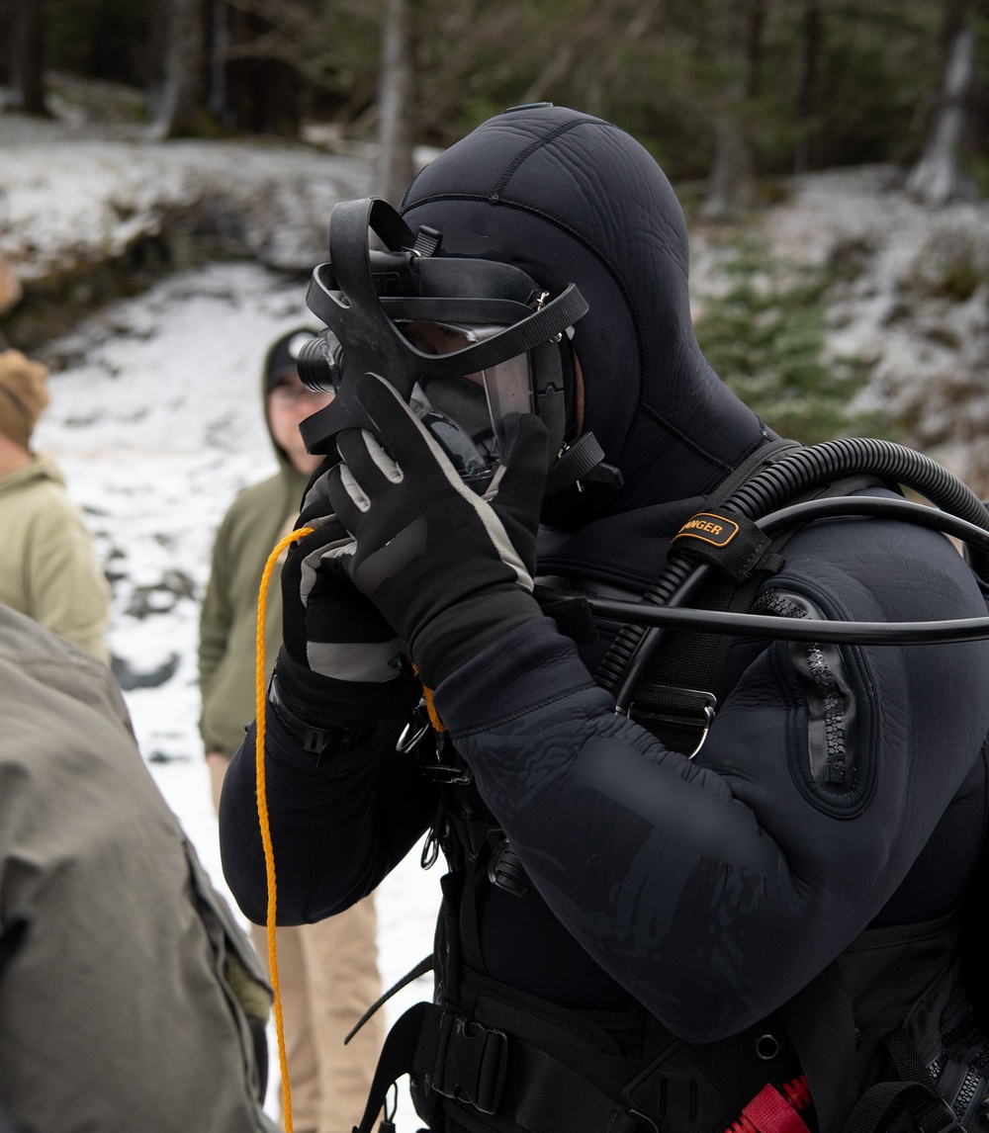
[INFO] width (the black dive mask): 6.4 inches
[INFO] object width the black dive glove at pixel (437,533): 5.5 inches
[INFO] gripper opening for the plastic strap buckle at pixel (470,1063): 2.2 inches
